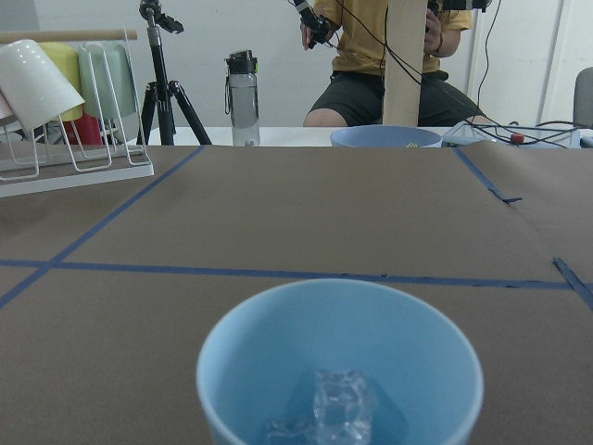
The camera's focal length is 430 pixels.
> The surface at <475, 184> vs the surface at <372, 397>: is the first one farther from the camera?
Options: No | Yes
Yes
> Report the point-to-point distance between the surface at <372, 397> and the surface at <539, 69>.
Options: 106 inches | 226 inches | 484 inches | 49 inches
106 inches
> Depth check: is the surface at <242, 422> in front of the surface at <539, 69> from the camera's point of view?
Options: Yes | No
Yes
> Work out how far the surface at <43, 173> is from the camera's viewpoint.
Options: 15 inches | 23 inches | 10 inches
23 inches
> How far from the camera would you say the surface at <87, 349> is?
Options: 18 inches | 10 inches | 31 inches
10 inches
